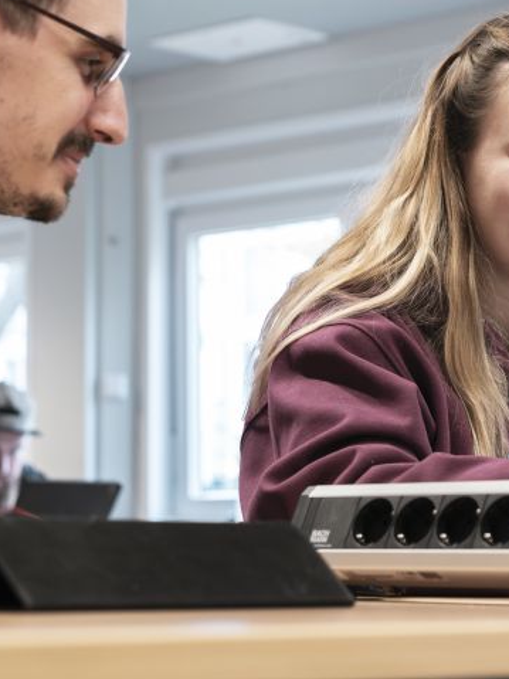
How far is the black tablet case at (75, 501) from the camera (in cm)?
475.4
